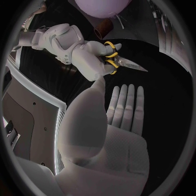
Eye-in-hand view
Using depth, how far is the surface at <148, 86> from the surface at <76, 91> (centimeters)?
131.7 cm
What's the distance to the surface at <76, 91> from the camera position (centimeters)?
126.7 cm
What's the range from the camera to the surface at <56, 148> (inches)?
30.8 in
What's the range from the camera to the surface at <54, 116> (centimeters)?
106.4 cm
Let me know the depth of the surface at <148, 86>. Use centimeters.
33.8 cm
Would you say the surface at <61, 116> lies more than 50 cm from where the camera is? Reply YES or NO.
YES
